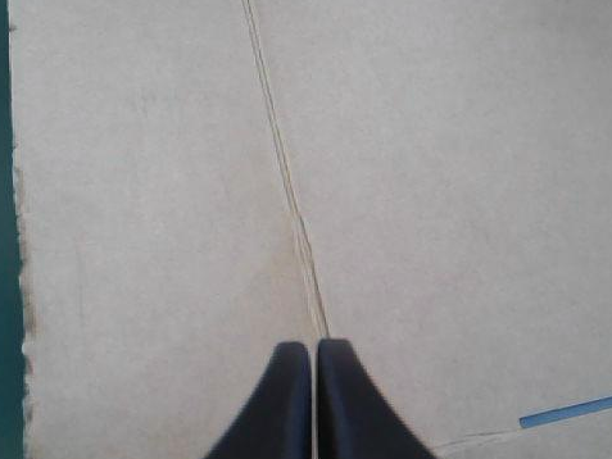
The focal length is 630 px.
1. Identify whichever of point (152, 355) and point (8, 118) lies farther from the camera.
I'd go with point (8, 118).
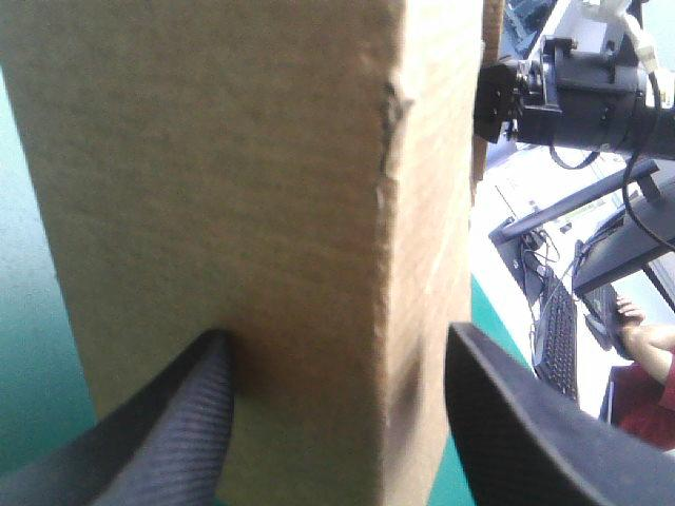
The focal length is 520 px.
2. Identify whichever of point (382, 264) and point (233, 414) lies farther from the camera.
I'd go with point (233, 414).
